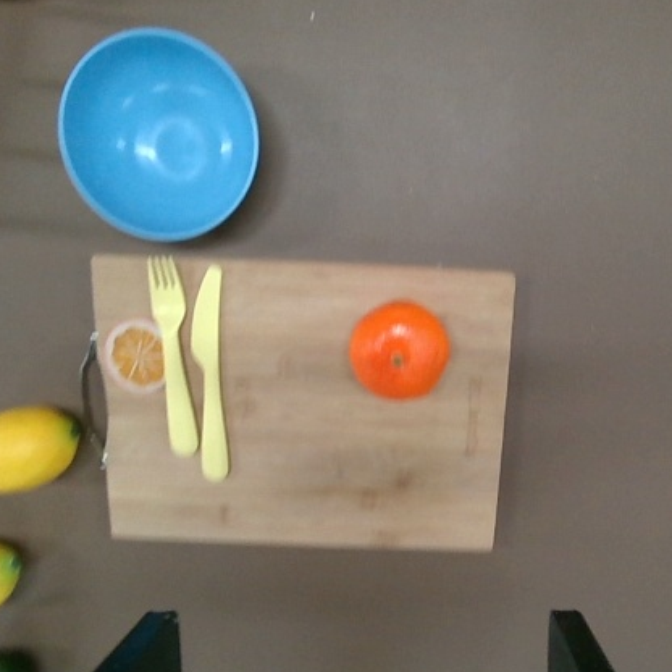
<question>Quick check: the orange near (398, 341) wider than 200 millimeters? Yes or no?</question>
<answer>no</answer>
